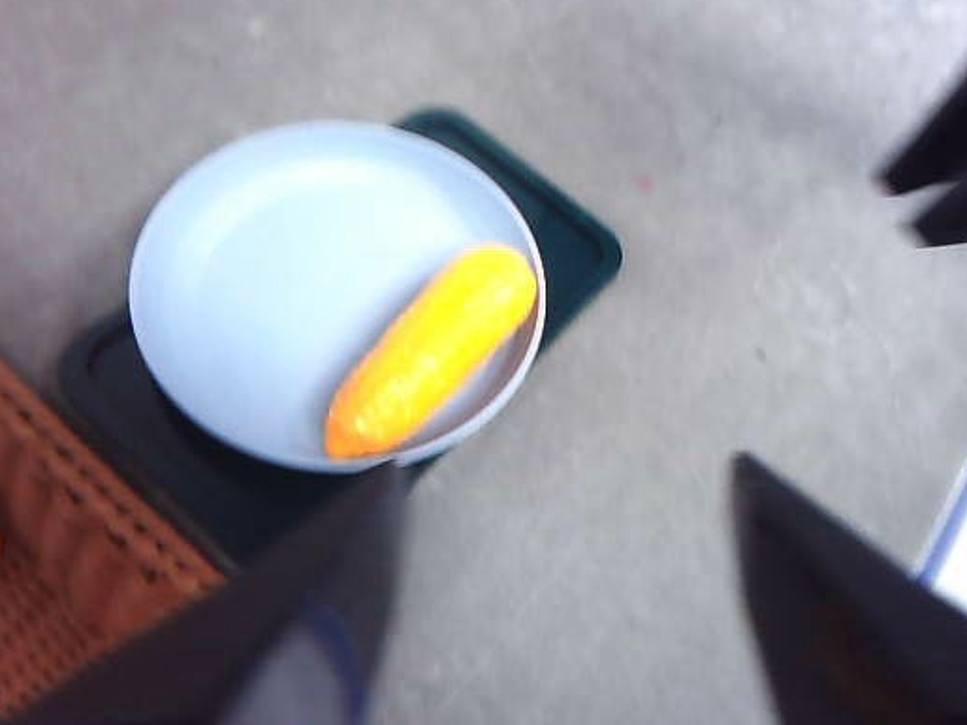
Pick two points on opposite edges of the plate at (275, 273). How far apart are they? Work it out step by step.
Actual span ≈ 20.2 cm
Opposite edges: (132, 328), (543, 265)
Span in pixels = √((543 − 132)² + (328 − 265)²) = 416 px
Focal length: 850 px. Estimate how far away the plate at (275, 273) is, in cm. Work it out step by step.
Depth = focal length × actual span ÷ span in pixels = 850 × 20.2 ÷ 416 = 41.3 cm
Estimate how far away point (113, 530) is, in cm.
31.7
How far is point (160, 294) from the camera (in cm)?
41.4
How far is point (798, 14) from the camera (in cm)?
70.2
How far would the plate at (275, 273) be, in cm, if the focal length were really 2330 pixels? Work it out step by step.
Depth = focal length × actual span ÷ span in pixels = 2330 × 20.2 ÷ 416 = 113.1 cm
